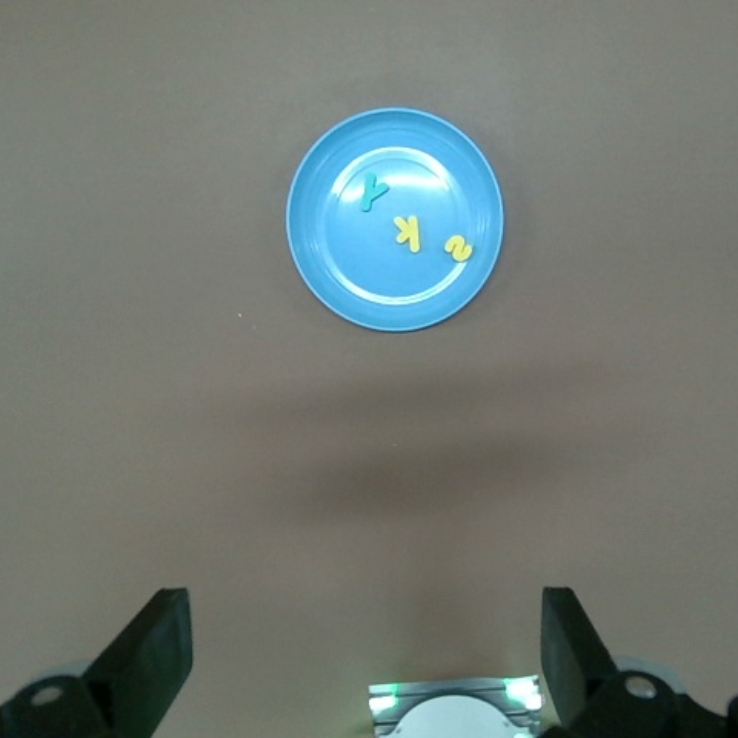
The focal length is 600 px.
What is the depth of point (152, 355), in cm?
59.4
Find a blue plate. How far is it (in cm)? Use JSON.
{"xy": [322, 262], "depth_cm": 56.3}
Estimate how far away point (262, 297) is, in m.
0.581
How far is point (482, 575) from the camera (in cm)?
64.1
